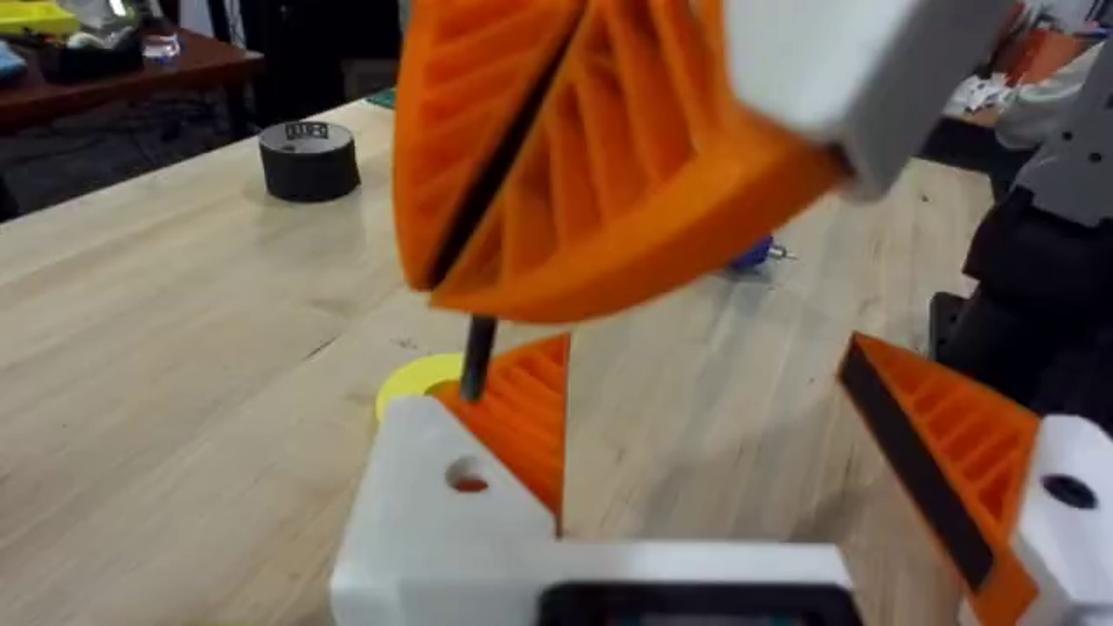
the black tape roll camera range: 0.563 m
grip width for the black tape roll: 0.080 m
